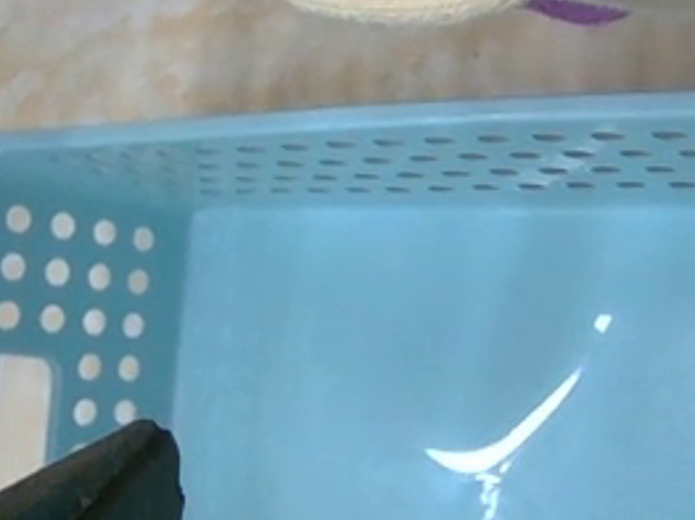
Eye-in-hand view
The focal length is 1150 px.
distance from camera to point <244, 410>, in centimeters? 39 centimeters.
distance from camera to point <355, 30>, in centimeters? 39 centimeters.
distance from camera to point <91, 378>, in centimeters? 39 centimeters.
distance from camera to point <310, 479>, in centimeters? 38 centimeters.
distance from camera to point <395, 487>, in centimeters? 36 centimeters.
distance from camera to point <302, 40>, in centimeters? 40 centimeters.
